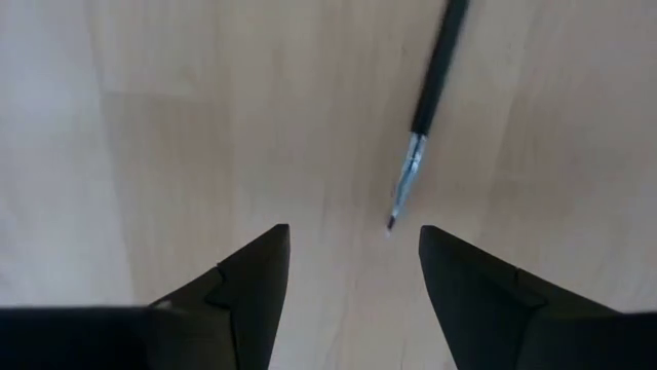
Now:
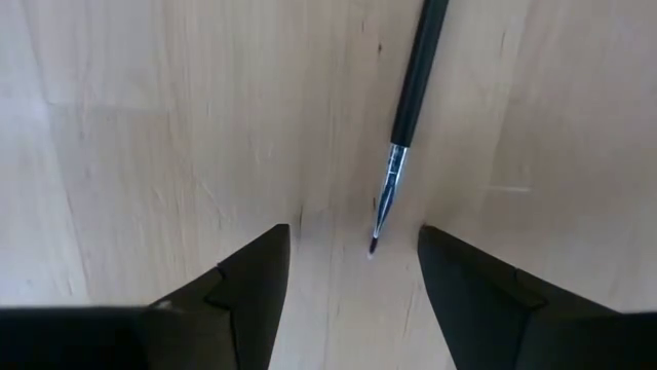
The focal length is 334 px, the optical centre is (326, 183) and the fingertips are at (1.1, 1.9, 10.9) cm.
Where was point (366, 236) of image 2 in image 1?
[385, 217]
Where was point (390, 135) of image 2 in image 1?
[410, 125]
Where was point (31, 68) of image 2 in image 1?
[91, 61]
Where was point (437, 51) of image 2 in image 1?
[455, 53]
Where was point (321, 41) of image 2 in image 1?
[352, 42]
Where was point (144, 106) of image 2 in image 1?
[190, 98]
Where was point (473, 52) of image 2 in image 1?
[484, 55]
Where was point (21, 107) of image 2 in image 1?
[80, 95]
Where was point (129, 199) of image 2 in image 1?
[172, 182]
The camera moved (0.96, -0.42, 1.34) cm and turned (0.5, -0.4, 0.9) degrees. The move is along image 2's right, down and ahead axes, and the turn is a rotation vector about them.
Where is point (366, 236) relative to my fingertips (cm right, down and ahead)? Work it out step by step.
Match in image 1: (385, 217)
Lens distortion: small
Corrected for the turn = (385, 217) rotated by (-0.5, 0.4, -0.9) degrees = (388, 219)
Disparity in x = 388 - 366 = 22 px
Pixels from centre = 388 - 326 = 62 px
Depth = (focal length * move right - pixels from centre * move ahead) / disparity = (334 * 0.96 - 62 * 1.34) / 22 = (320.64 - 83.08) / 22 = 237.56 / 22 = 10.8 cm
Right of the camera = (x - centre x) * depth / focal length = (366 - 326) * 10.8 / 334 = 1.3 cm
Down from the camera = (y - centre y) * depth / focal length = (236 - 183) * 10.8 / 334 = 1.7 cm
From the fingertips = (right, down, depth) - fingertips = (1.3, 1.7, 10.8) - (1.1, 1.9, 10.9) = (0.2, -0.2, -0.1) cm
Between the fingers? yes
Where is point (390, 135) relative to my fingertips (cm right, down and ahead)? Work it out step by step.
Match in image 1: (410, 125)
Lens distortion: small
Corrected for the turn = (410, 125) rotated by (-0.5, 0.4, -0.9) degrees = (411, 127)
Disparity in x = 411 - 390 = 21 px
Pixels from centre = 411 - 326 = 85 px
Depth = (focal length * move right - pixels from centre * move ahead) / disparity = (334 * 0.96 - 85 * 1.34) / 21 = (320.64 - 113.9) / 21 = 206.74 / 21 = 9.8 cm
Right of the camera = (x - centre x) * depth / focal length = (390 - 326) * 9.8 / 334 = 1.9 cm
Down from the camera = (y - centre y) * depth / focal length = (135 - 183) * 9.8 / 334 = -1.4 cm
From the fingertips = (right, down, depth) - fingertips = (1.9, -1.4, 9.8) - (1.1, 1.9, 10.9) = (0.8, -3.3, -1.1) cm
Between the fingers? no
